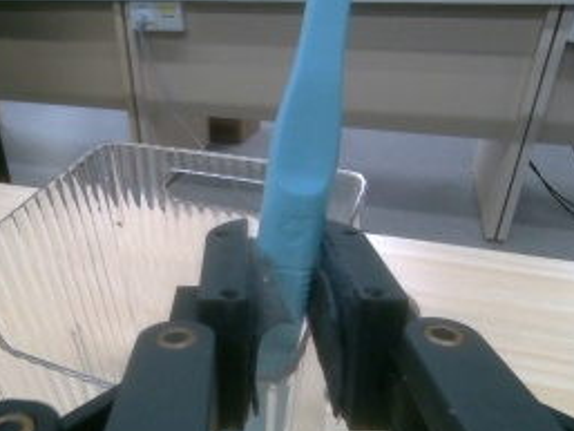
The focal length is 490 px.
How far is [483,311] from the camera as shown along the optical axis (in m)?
0.291

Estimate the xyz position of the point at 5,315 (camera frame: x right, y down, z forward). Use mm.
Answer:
(-95, 34, 153)

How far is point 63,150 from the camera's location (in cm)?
211.6

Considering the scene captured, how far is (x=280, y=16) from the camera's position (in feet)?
4.390

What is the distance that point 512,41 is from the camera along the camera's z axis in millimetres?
1277

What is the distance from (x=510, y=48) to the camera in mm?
1285

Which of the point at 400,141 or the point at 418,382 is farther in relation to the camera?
the point at 400,141

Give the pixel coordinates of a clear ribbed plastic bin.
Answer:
(97,262)

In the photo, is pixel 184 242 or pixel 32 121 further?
pixel 32 121

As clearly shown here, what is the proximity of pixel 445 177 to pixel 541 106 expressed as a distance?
26.68 inches

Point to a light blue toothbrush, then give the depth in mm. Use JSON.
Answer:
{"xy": [307, 150], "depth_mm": 85}

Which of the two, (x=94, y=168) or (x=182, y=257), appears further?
(x=182, y=257)

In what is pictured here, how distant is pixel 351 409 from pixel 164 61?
60.44 inches

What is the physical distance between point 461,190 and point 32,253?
6.201 feet

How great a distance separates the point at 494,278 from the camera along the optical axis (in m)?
0.319

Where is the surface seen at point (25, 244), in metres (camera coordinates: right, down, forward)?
(-0.091, 0.010, 0.161)

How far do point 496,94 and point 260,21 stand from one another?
66.4 centimetres

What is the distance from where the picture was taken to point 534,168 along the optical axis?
1.917 meters

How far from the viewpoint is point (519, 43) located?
127.7cm
